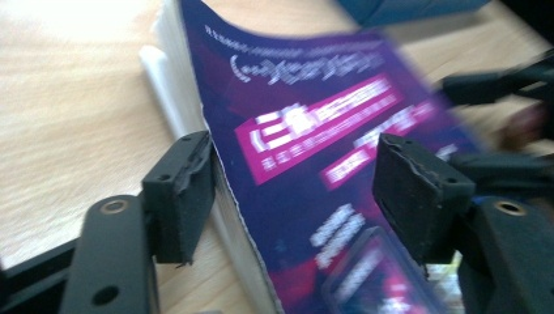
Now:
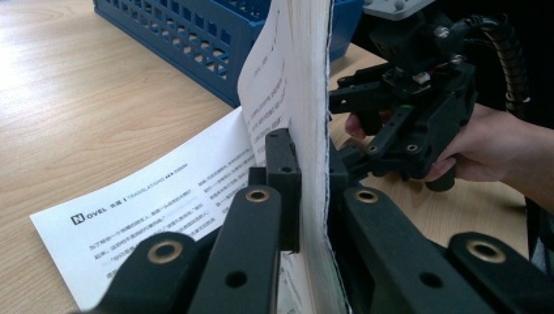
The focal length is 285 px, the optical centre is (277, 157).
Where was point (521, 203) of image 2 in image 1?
out of view
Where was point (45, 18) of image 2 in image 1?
out of view
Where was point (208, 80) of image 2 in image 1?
out of view
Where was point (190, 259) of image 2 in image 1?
on the gripper
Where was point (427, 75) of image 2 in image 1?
out of view
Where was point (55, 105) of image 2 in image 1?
out of view
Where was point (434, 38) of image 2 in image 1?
out of view
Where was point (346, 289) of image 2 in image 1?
on the gripper
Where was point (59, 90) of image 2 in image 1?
out of view
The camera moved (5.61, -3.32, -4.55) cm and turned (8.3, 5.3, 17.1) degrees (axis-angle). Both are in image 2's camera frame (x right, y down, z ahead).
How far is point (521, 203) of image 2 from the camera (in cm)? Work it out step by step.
Match in image 1: out of view, so can't triangulate
Depth: about 29.6 cm
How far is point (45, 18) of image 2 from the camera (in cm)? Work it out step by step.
Match in image 1: out of view, so can't triangulate
Depth: about 32.7 cm
